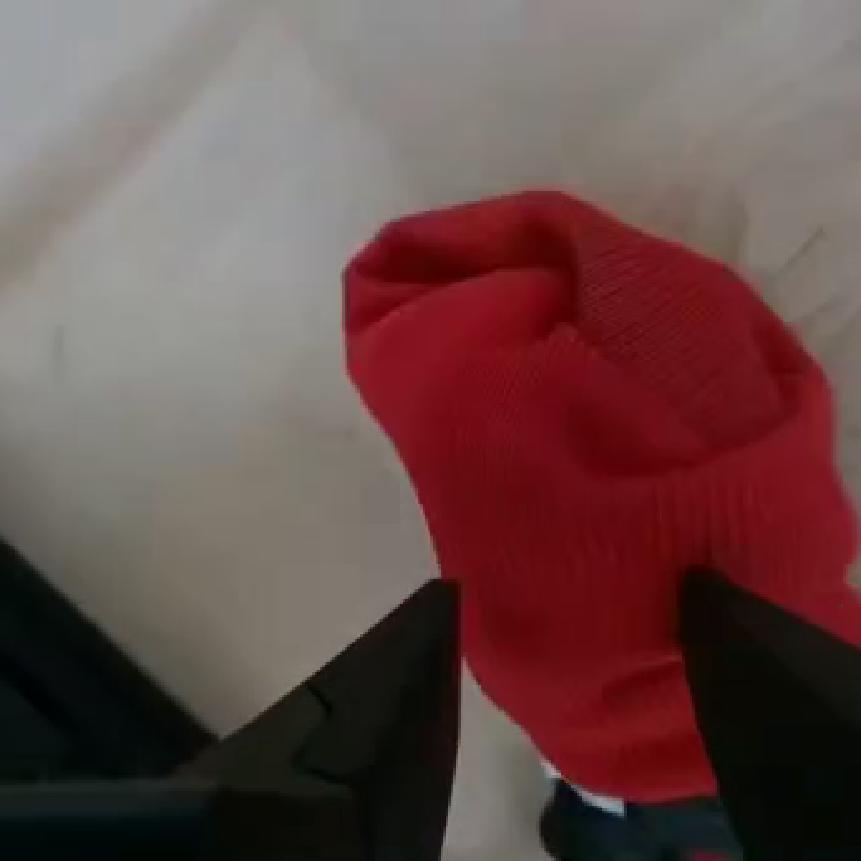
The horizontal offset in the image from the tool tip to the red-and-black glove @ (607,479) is 0.005 metres right.
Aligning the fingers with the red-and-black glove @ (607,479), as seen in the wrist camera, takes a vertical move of 0.017 metres up.
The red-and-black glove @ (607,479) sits 0.105 metres from the camera.
